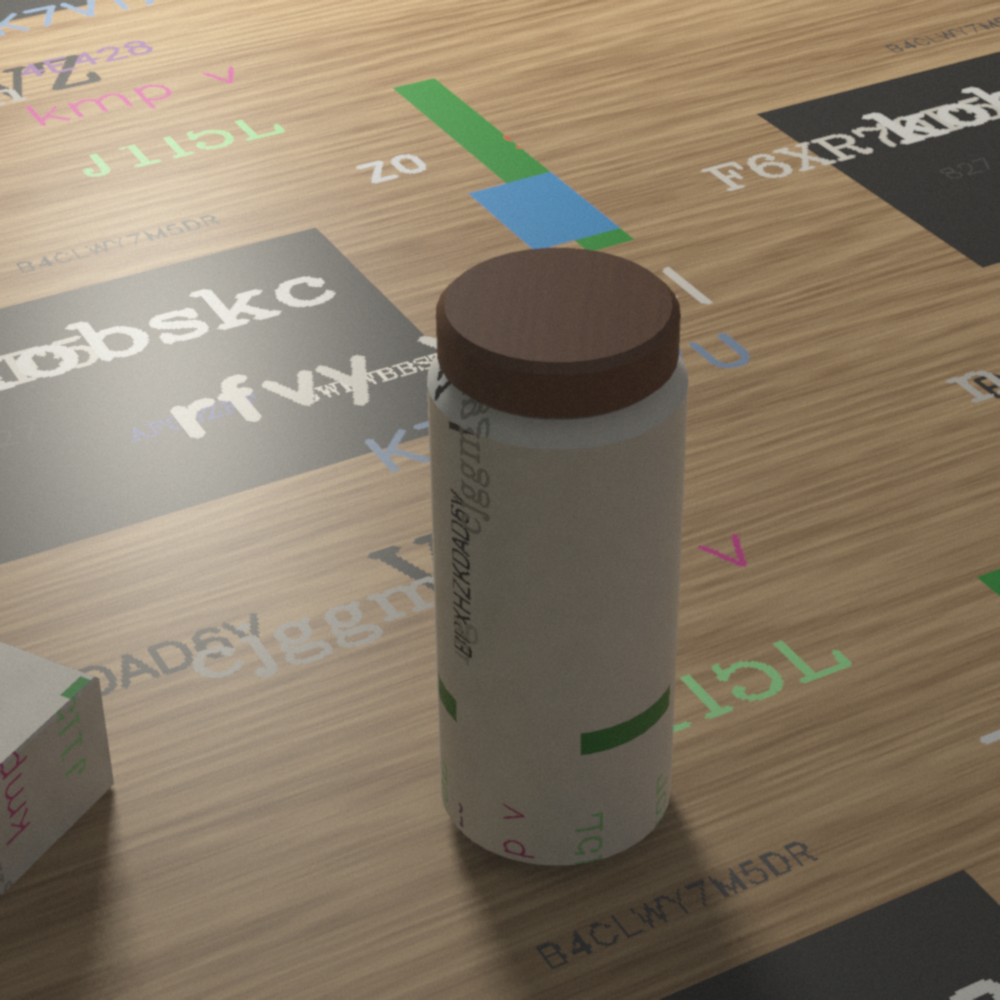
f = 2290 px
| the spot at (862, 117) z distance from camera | 94.7 cm |
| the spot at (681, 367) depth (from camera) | 53.3 cm |
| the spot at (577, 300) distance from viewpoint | 52.2 cm |
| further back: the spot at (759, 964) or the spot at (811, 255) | The spot at (811, 255) |
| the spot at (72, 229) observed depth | 87.4 cm |
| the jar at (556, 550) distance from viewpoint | 52.4 cm |
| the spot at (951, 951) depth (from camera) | 56.3 cm |
